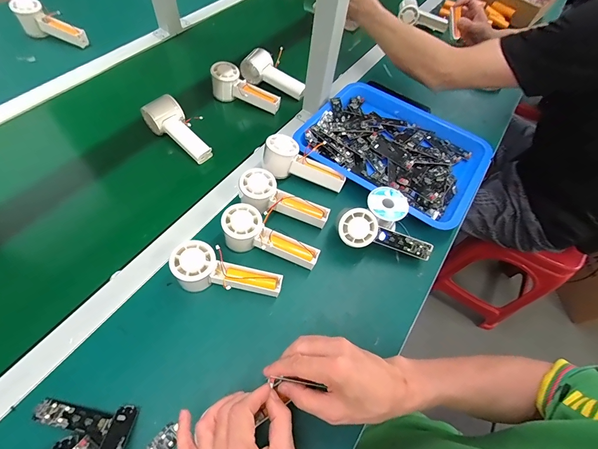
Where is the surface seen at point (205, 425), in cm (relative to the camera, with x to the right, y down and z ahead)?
(-8.8, 19.0, 28.7)

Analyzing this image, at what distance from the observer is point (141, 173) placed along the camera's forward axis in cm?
98.4

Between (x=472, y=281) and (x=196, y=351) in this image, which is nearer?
(x=196, y=351)

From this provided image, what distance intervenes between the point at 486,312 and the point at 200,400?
3.765ft

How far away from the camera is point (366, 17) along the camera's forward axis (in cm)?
73.9

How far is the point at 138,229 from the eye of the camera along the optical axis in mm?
993

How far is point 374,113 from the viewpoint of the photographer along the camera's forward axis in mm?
671

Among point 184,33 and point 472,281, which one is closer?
point 184,33

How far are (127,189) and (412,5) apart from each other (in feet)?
3.421

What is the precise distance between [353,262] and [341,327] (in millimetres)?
105

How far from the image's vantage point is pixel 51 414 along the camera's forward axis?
1.135 feet

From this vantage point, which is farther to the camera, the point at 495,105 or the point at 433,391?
the point at 495,105

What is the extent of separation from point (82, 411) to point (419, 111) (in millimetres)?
744

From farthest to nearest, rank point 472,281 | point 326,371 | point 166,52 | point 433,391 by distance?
point 472,281 → point 166,52 → point 433,391 → point 326,371

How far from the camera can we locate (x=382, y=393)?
11.87 inches

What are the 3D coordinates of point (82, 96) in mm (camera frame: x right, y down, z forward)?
(-634, -373, 885)

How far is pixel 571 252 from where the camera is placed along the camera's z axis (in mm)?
899

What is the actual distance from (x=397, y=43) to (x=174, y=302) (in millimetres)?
712

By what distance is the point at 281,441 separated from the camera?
11.38 inches

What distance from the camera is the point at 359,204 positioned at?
1.770ft

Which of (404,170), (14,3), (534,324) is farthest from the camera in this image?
(534,324)

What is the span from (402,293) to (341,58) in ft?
2.675

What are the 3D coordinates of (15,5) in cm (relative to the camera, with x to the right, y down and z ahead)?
(-62.5, -48.2, 66.7)
